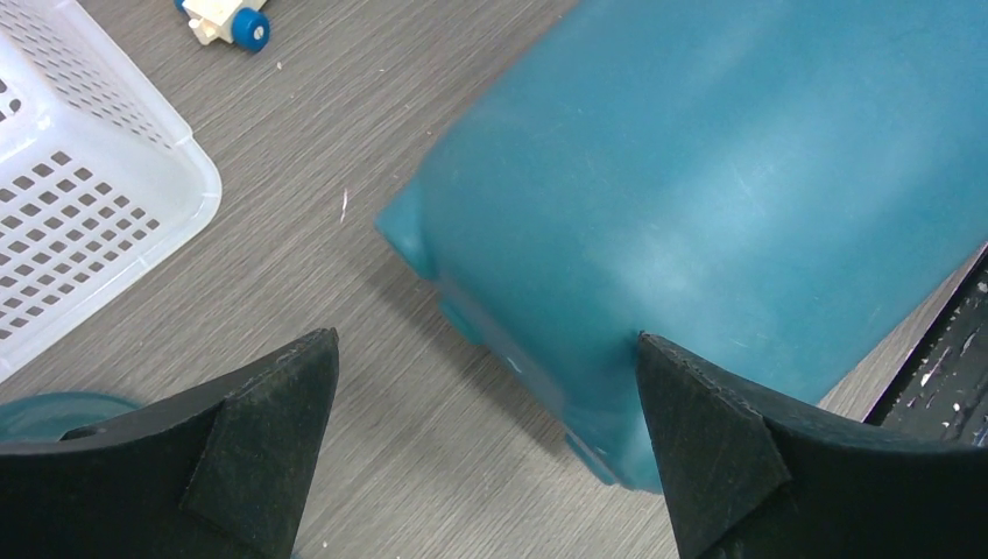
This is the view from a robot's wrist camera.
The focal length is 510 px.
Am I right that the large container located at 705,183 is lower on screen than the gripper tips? no
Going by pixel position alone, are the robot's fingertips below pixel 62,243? yes
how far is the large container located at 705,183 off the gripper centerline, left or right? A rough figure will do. 0.07 meters right
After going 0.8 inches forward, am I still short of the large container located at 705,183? yes
